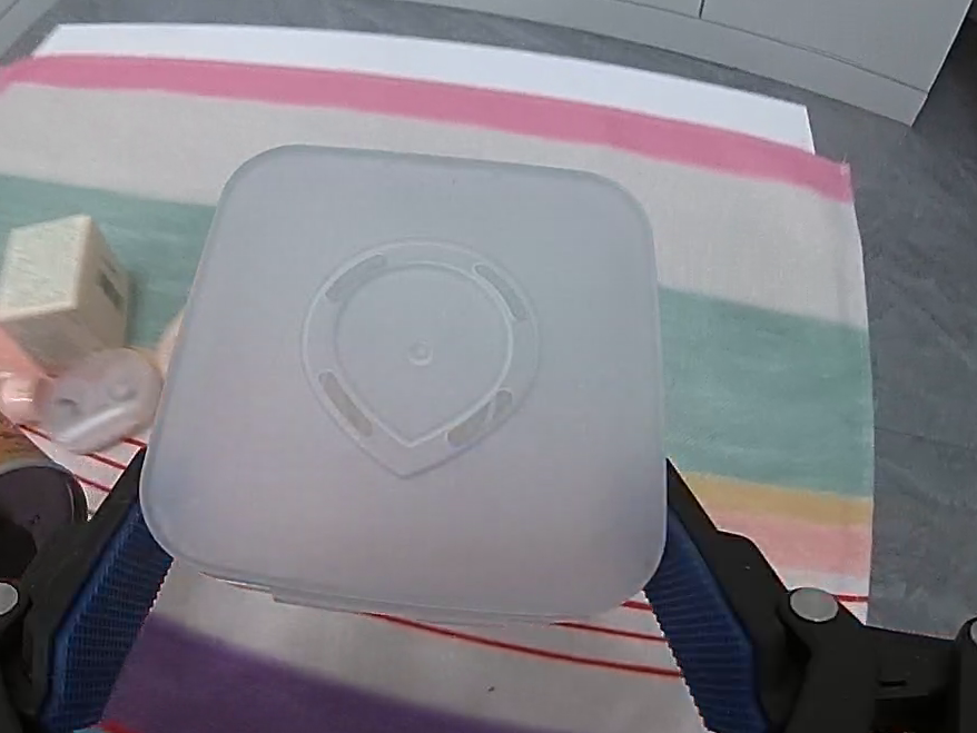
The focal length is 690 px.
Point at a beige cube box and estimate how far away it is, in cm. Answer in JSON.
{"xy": [62, 285], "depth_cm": 26.2}
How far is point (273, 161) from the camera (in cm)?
12.8
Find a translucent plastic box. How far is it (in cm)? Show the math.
Position in the image: (408, 410)
Edges: (172, 360), (662, 409)
Size in pixels = sqrt((662 - 172)**2 + (409 - 360)**2) = 492 px
Physical size ~ 8.0 cm
Distance = focal length * physical size / size in pixels = 690 * 8.0 / 492 = 11.2 cm
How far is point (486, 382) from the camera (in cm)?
10.5
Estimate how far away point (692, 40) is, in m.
1.040
